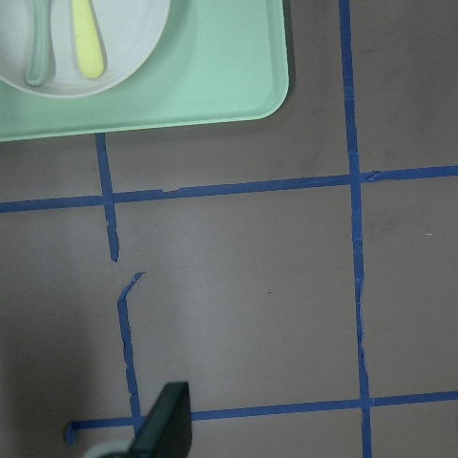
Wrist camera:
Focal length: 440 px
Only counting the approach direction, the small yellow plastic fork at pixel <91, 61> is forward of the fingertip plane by 26.4 centimeters.
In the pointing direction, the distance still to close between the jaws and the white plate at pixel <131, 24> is 26.8 centimeters.
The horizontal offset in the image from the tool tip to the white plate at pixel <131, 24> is 16.0 centimeters left.
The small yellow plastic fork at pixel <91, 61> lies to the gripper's left.
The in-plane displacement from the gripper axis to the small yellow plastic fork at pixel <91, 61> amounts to 19.6 centimeters left and 18.6 centimeters up.
